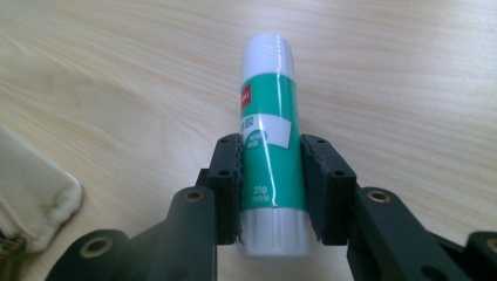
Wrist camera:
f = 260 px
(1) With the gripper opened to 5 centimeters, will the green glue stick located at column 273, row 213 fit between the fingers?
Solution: Yep
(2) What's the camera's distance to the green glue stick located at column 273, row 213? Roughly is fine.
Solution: From where the picture was taken, the green glue stick located at column 273, row 213 is about 8 centimeters away.
